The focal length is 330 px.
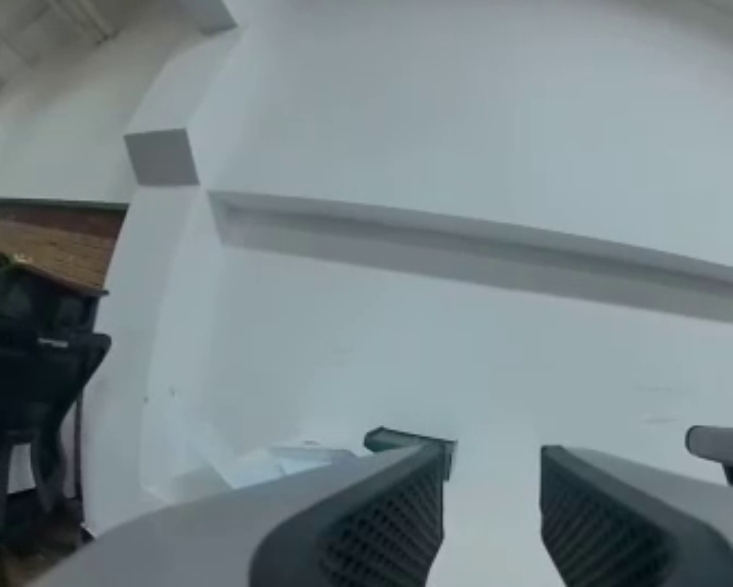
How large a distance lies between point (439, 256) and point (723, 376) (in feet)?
3.56

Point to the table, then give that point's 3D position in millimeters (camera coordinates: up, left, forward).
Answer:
(500, 546), at (-787, -345, 805)

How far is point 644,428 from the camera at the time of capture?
28.55 inches

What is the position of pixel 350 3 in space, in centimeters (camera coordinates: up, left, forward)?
(130.9, 18.0, 128.1)

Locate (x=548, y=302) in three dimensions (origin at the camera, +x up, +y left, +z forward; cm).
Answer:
(-2.9, -55.2, 90.4)

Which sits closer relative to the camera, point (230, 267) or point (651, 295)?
point (651, 295)

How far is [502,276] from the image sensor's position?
96.8 cm

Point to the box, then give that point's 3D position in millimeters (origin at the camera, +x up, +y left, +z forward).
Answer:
[406,437], at (-417, -98, 920)

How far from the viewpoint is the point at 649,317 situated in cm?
78.3

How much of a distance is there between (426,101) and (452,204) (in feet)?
1.36

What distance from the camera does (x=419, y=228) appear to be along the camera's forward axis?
106.1 centimetres

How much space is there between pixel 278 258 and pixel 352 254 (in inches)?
11.03

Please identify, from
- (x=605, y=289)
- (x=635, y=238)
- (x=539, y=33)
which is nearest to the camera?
(x=635, y=238)

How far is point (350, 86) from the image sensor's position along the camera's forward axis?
1128 millimetres

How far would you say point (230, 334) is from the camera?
4.030ft

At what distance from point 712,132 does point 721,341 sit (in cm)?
80.5

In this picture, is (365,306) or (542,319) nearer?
(542,319)

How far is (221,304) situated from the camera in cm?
126.7

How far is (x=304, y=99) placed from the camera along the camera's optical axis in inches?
46.20
